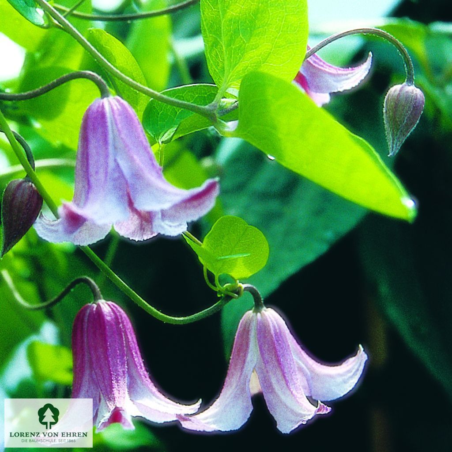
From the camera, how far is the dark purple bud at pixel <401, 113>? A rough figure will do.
23cm
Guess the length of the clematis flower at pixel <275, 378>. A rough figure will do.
4cm
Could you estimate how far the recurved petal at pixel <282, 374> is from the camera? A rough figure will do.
23cm
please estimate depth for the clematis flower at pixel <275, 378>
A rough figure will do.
23cm
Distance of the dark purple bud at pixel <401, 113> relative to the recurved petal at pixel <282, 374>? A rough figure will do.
6cm
